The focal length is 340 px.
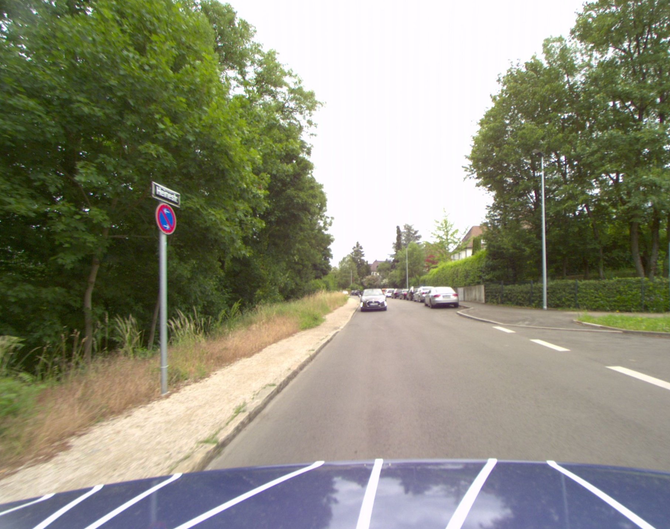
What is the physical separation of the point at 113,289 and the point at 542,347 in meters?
12.4

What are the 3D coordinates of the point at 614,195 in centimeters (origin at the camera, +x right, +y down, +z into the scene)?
(1391, -346, 1527)

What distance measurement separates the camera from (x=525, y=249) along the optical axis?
1819cm

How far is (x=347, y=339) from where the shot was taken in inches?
423

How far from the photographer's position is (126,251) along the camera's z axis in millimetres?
10777

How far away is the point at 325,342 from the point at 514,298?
1358cm

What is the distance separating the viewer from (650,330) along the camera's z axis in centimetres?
822

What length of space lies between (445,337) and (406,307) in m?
14.6

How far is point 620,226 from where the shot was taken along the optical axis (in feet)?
60.3

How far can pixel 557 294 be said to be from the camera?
609 inches

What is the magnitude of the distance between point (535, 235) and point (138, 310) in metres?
18.8

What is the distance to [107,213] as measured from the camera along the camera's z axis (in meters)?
8.73

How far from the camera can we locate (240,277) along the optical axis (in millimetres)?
24383

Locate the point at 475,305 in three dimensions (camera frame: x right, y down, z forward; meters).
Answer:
(9.74, 2.79, 21.95)

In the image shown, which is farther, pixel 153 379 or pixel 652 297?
pixel 652 297

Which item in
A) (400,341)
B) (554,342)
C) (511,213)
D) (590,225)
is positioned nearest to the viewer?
(554,342)

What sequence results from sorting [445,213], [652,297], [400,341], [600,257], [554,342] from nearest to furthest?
1. [554,342]
2. [400,341]
3. [652,297]
4. [600,257]
5. [445,213]

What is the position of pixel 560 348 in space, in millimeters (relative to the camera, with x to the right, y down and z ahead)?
(5592, 2062, 7495)

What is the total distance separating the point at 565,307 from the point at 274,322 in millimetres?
13869

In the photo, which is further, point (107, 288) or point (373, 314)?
point (373, 314)

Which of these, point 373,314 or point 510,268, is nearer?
point 373,314

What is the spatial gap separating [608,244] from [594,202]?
5.43 m

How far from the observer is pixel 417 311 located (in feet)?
66.9
